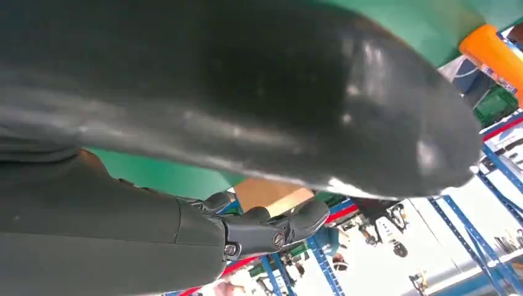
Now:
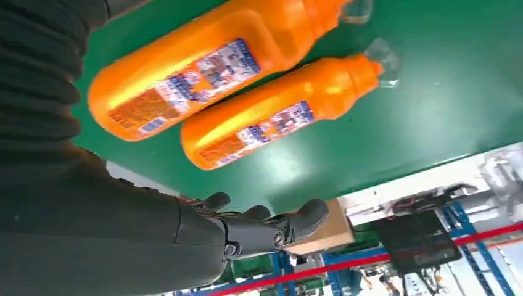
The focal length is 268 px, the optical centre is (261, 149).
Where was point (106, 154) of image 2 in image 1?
hidden
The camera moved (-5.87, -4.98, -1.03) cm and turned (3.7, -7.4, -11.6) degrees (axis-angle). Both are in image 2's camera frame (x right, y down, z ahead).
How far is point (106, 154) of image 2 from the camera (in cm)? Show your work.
Match in image 1: hidden, so can't triangulate
Depth by eye ≈ 46.1 cm
